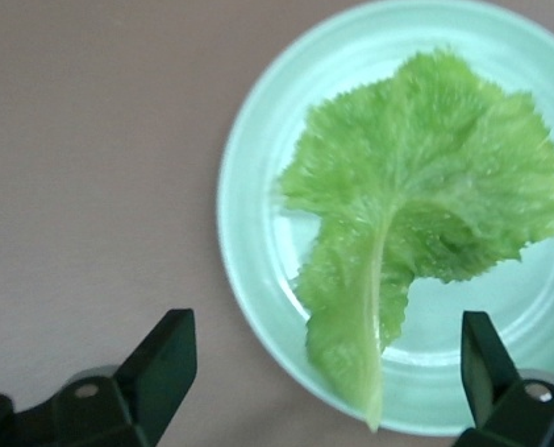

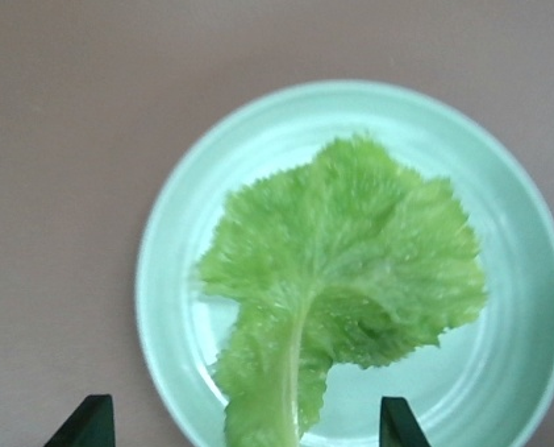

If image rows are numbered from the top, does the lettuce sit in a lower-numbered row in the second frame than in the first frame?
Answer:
No.
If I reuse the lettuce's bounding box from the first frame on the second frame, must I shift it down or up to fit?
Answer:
Down.
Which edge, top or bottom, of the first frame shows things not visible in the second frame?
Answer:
Bottom.
